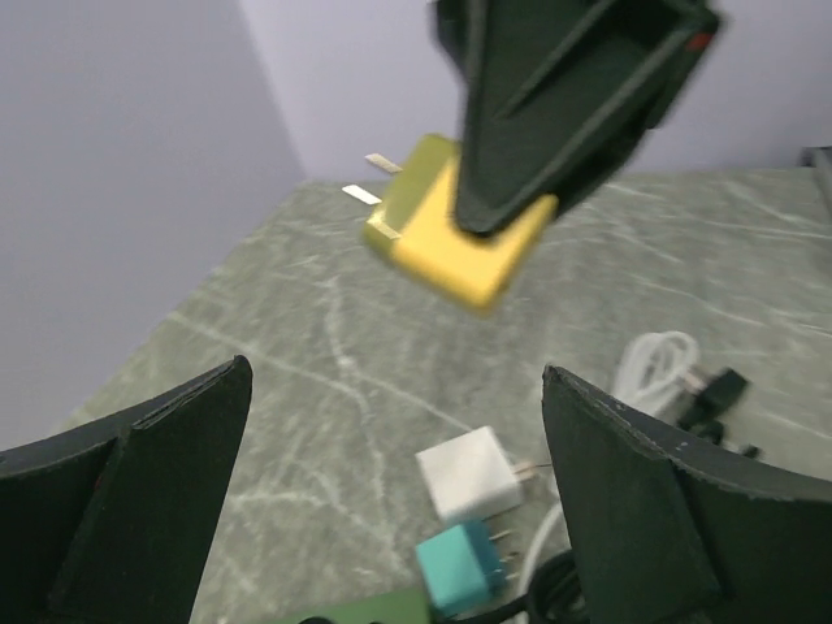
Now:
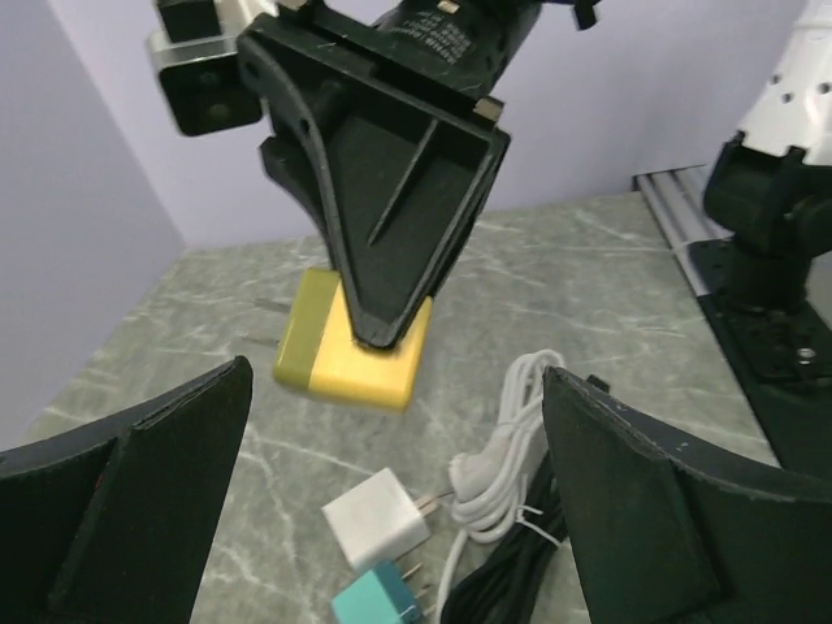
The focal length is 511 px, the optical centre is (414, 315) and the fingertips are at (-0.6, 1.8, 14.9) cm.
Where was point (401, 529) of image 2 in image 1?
[493, 490]
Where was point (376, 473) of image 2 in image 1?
[474, 430]
